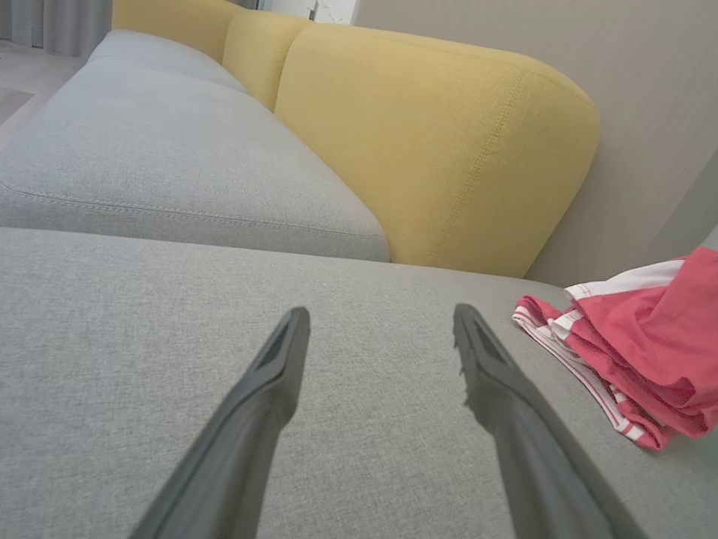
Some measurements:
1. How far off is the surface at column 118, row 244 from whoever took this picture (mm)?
308 millimeters
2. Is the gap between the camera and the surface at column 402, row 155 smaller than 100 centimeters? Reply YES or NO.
YES
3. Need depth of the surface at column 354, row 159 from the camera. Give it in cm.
86.5 centimeters
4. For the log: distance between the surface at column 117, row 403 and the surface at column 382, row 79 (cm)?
80.3 centimeters
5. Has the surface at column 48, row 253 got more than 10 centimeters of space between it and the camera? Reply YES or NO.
YES
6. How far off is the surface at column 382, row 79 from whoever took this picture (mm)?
801 millimeters
